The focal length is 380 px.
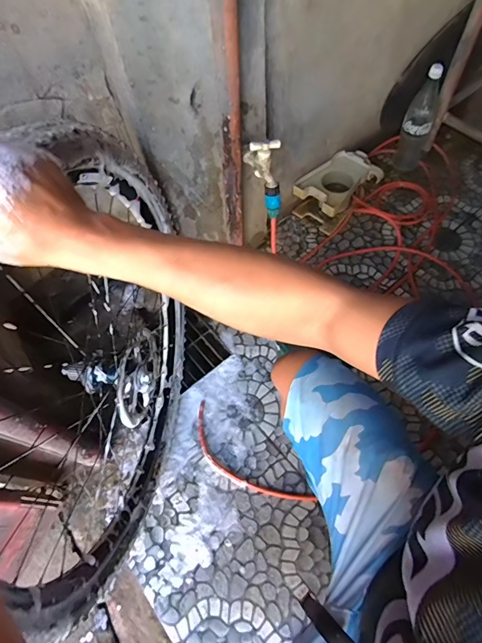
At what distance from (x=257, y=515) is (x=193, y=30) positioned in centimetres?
92.2

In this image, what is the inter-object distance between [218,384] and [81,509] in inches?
16.65

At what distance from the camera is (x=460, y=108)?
4.357 feet

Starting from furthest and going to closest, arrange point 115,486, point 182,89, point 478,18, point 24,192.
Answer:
point 478,18
point 115,486
point 182,89
point 24,192

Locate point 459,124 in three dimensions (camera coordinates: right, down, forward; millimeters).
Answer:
(762, -687, 1333)

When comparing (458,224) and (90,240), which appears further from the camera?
(458,224)

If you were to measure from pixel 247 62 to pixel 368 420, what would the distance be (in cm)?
66.9

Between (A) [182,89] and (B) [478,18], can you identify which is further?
(B) [478,18]

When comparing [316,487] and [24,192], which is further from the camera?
[316,487]

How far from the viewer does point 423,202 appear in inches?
48.32

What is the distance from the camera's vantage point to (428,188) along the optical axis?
1.245m

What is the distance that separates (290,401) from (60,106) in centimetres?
62.7

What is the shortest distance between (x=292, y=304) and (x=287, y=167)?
2.788ft

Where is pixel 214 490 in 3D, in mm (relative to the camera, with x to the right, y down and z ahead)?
(-60, 381, 861)

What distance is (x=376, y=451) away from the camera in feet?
1.861

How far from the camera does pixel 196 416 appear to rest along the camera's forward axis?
94.7cm

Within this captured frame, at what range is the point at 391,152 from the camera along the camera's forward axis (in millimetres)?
1301

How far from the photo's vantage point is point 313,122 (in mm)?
1033

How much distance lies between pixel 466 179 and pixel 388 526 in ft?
3.821

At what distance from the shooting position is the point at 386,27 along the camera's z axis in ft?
3.122

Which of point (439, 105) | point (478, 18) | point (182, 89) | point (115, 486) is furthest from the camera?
point (439, 105)

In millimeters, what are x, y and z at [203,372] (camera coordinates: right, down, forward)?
(-99, 135, 1015)

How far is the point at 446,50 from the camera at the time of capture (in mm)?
1050
